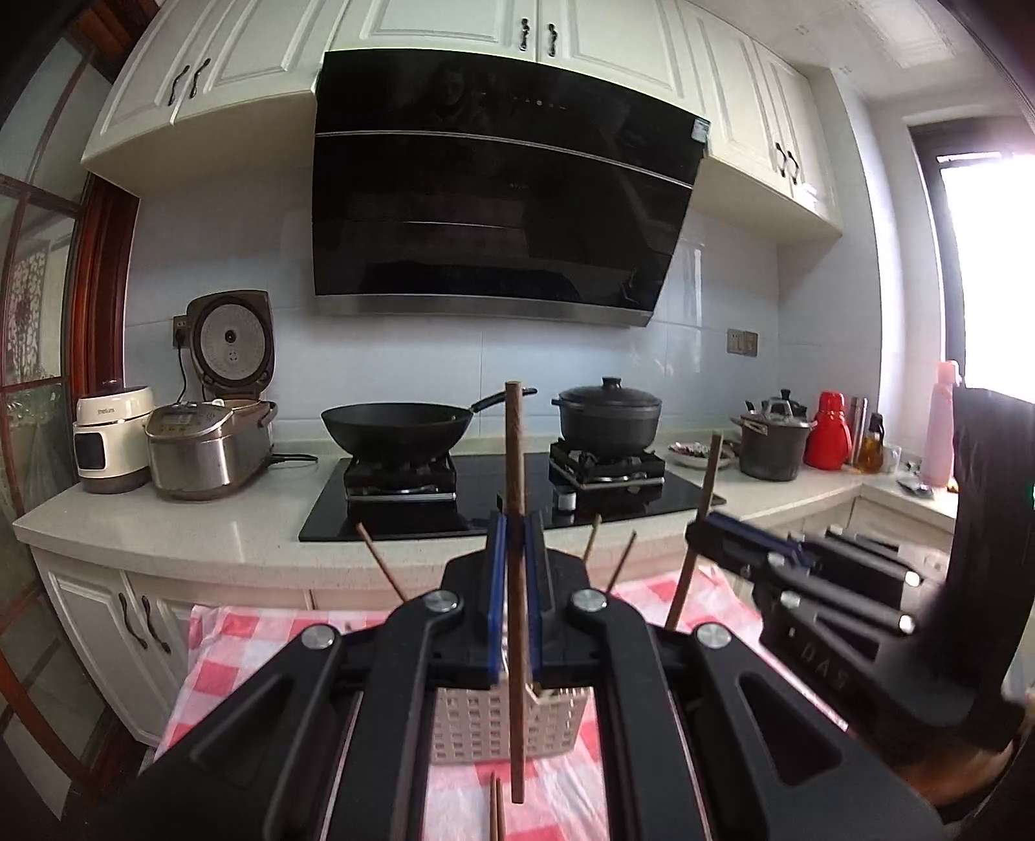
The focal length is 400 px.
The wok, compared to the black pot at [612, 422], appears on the left side in the image.
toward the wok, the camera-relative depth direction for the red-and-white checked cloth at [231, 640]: farther
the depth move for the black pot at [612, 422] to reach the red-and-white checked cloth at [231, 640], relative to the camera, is closer
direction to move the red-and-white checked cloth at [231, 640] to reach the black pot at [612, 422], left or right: right
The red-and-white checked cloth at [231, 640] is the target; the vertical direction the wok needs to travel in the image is down.
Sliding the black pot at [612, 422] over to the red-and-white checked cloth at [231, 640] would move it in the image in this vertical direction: down.
